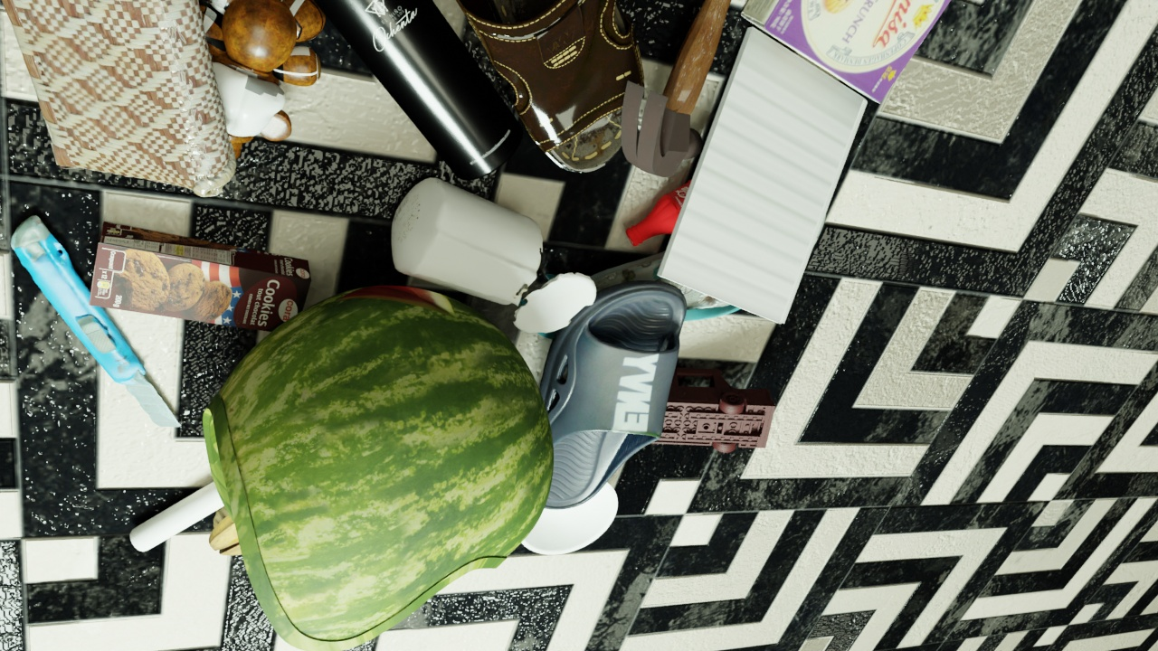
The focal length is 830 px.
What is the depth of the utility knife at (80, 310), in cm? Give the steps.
Edge pixels: (20, 224), (165, 426)
Real size parallel to the image plane ≈ 18.6 cm
Apparent size = √((165 - 20)² + (426 - 224)²) = 249 px
Depth = focal length · real size / apparent size = 830 · 18.6 / 249 = 62.0 cm
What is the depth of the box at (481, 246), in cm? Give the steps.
Edge pixels: (395, 210), (592, 304)
Real size parallel to the image plane ≈ 17.2 cm
Apparent size = √((592 - 395)² + (304 - 210)²) = 218 px
Depth = focal length · real size / apparent size = 830 · 17.2 / 218 = 65.5 cm
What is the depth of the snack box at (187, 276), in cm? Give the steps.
Edge pixels: (95, 261), (305, 301)
Real size parallel to the image plane ≈ 15.8 cm
Apparent size = √((305 - 95)² + (301 - 261)²) = 214 px
Depth = focal length · real size / apparent size = 830 · 15.8 / 214 = 61.3 cm
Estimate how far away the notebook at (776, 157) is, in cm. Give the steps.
Edge pixels: (808, 61), (720, 301)
Real size parallel to the image plane ≈ 21.6 cm
Apparent size = √((808 - 720)² + (301 - 61)²) = 256 px
Depth = focal length · real size / apparent size = 830 · 21.6 / 256 = 70.0 cm
